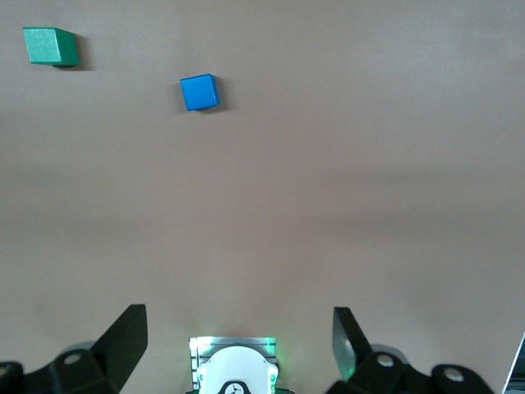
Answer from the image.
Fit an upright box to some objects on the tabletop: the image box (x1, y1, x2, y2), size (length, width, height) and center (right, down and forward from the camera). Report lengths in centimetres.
1. green cube: [23, 27, 79, 66]; [5.5, 5.1, 5.1]; [-33.0, -23.7, 50.5] cm

